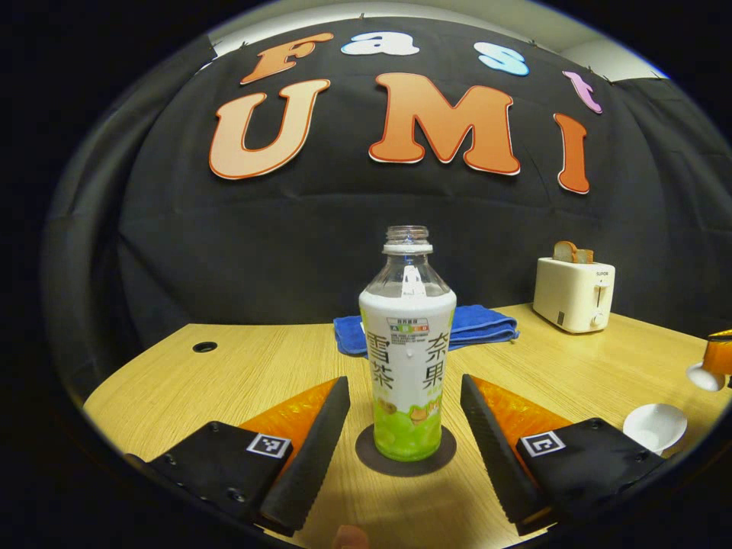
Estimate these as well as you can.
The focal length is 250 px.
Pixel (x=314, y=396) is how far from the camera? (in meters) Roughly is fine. About 0.12 meters.
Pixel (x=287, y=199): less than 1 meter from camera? Yes.
